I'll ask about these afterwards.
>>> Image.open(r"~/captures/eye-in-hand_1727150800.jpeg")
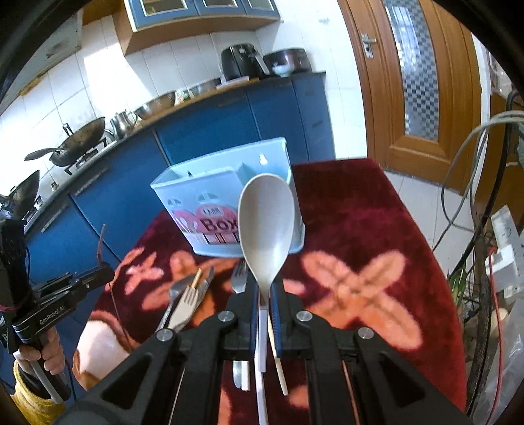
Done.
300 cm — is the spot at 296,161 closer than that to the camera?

yep

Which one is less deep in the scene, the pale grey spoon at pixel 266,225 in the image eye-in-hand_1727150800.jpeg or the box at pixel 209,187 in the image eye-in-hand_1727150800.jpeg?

pale grey spoon

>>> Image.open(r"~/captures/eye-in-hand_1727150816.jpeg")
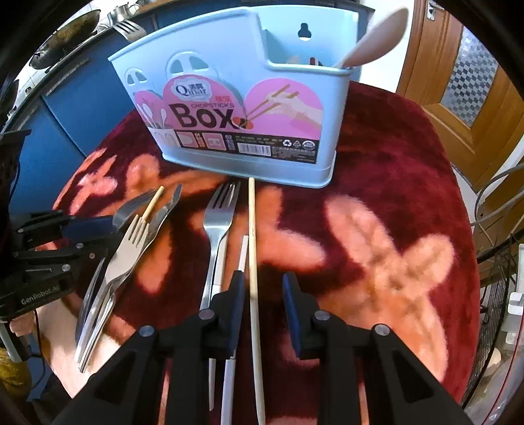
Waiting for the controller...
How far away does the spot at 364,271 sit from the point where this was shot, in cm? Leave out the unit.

12.9

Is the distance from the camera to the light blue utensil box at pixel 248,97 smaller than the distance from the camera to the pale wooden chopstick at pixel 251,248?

yep

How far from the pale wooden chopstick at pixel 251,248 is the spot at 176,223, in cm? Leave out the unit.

6.8

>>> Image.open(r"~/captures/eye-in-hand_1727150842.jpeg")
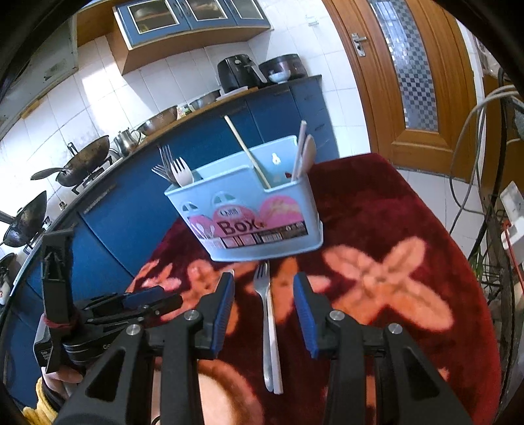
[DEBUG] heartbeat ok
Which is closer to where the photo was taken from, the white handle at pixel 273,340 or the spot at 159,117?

white handle at pixel 273,340

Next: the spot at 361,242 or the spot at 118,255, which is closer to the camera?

spot at 361,242

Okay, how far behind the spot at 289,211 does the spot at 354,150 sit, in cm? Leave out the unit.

119.0

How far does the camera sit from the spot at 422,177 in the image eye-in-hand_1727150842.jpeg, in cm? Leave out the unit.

107.1

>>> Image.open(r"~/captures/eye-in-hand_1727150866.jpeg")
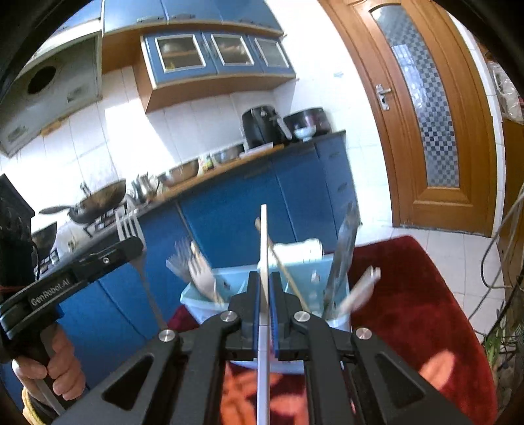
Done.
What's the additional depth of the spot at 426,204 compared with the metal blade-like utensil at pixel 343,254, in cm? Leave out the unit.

88.5

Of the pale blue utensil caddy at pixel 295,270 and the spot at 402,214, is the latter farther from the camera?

yep

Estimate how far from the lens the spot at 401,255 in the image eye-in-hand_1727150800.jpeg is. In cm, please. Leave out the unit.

21.7

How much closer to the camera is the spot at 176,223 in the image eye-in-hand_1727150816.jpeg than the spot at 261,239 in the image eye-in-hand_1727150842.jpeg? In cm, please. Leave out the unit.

11.6

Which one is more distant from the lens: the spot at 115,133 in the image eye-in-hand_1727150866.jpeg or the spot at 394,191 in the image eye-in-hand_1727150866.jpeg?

spot at 394,191 in the image eye-in-hand_1727150866.jpeg

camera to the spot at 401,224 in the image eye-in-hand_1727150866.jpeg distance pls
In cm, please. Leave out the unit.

128.3

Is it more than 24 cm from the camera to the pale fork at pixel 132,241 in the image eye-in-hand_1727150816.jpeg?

nope

